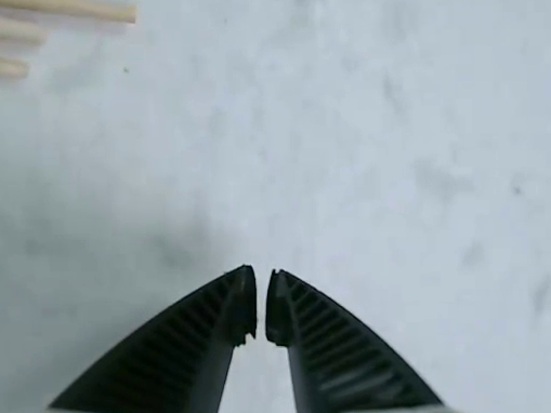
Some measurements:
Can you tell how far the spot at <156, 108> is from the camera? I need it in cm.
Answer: 12.1 centimetres
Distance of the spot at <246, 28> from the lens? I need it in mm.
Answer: 130 millimetres
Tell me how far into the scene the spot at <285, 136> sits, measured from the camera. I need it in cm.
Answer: 13.4 centimetres
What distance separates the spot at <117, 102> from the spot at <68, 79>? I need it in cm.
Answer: 1.2 centimetres
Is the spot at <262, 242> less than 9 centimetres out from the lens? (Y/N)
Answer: N
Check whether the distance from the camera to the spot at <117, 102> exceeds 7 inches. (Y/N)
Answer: N
